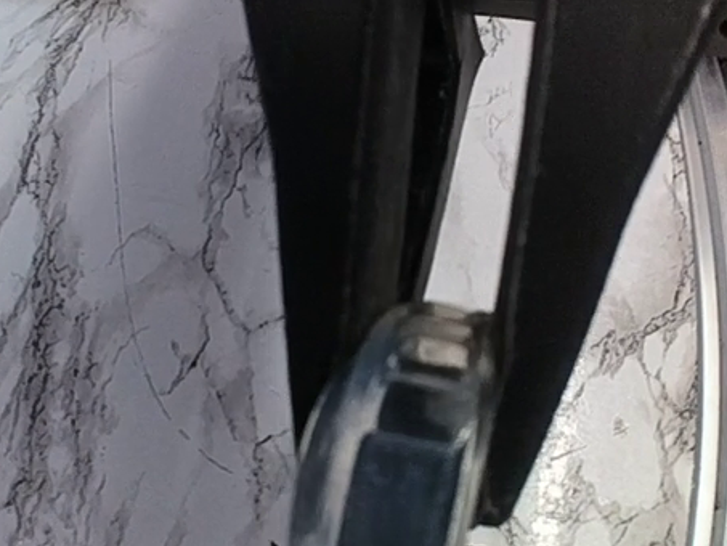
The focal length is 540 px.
Query: What's the camera's distance to the surface at 114,156? A rough figure will do.
Result: 22 centimetres
Query: Which object lies further away from the lens, the surface at 637,313 or the surface at 501,87?
Result: the surface at 501,87
Query: Along the viewing direction, how far away is the surface at 491,68? A rough figure will do.
Result: 25 centimetres
Query: distance from camera to the surface at 53,76? A rough figure will do.
Result: 25 centimetres
Query: In this picture, how far from the camera is the surface at 150,69? A rough figure will do.
Result: 25 centimetres
Query: Camera distance of the surface at 0,23? A rough figure will do.
Result: 27 centimetres
